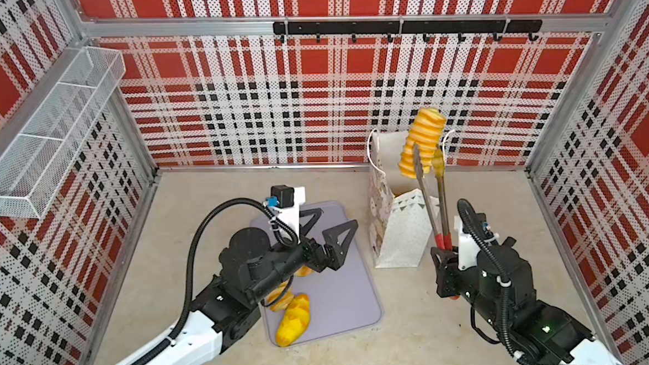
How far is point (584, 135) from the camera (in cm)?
103.7
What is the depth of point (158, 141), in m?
1.189
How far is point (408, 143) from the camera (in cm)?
81.6
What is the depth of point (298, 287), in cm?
96.9
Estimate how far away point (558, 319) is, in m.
0.539
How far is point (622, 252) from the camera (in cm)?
91.0
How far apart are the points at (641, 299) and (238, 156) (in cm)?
108.6
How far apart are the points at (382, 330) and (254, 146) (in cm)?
66.3
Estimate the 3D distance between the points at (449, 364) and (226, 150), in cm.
85.5
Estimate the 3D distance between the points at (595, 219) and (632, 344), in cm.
29.5
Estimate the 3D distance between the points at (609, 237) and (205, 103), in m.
1.071
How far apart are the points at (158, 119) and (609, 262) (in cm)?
121.4
